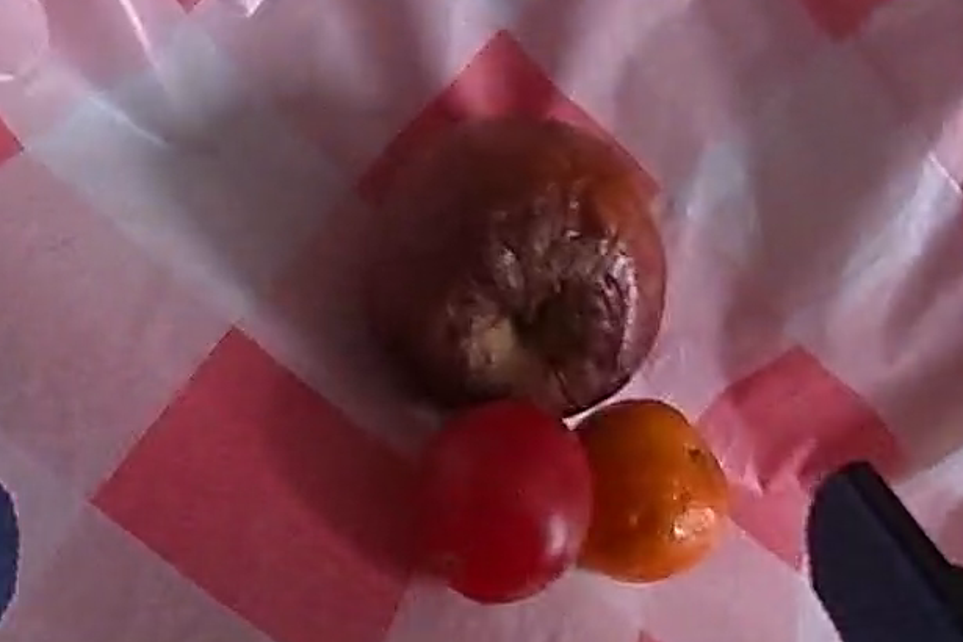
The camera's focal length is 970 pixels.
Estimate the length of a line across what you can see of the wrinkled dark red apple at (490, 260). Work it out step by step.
Actual size ≈ 6.2 cm
Edges: (364, 250), (666, 274)
Size in pixels = √((666 − 364)² + (274 − 250)²) = 303 px
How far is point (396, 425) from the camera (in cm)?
20.0
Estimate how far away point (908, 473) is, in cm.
24.3
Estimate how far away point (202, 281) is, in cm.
19.6
